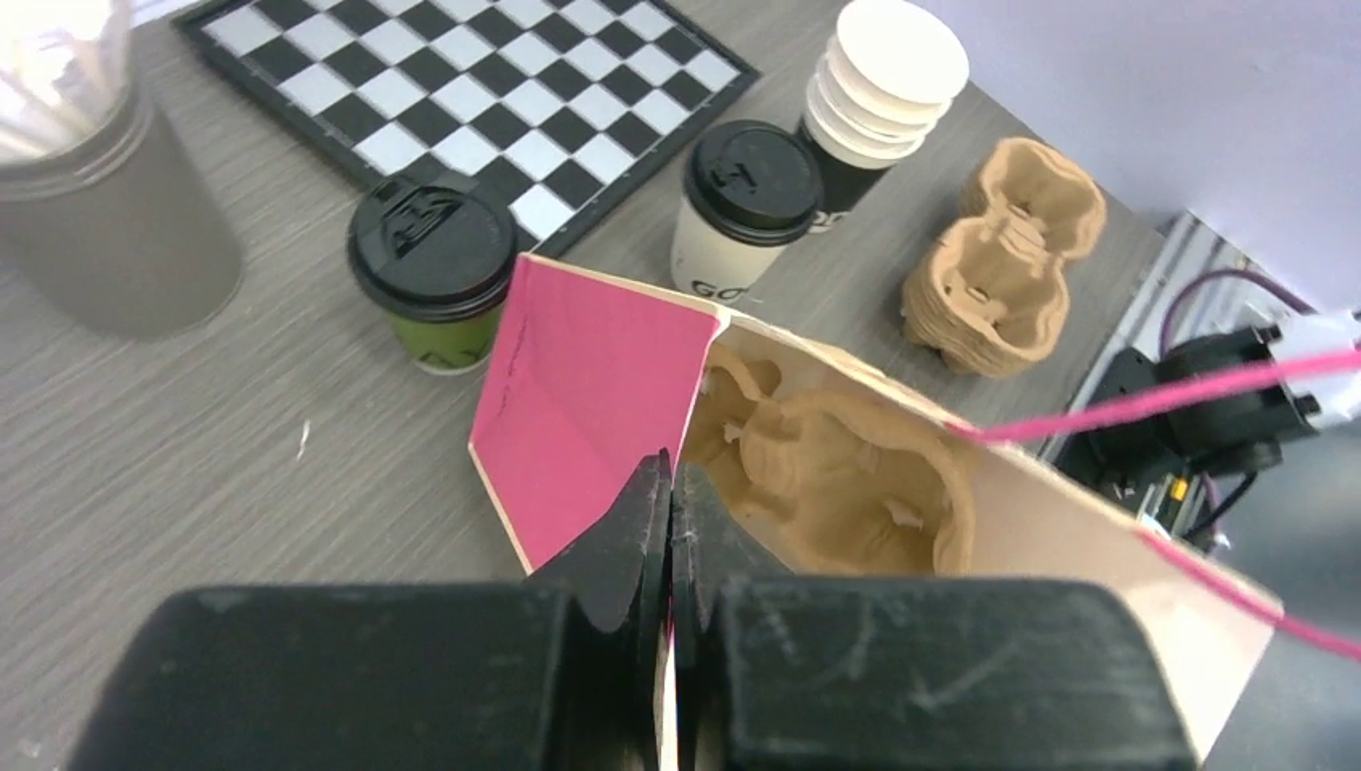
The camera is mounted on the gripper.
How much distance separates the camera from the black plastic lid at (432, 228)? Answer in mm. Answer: 358
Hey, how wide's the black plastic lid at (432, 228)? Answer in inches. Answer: 3.2
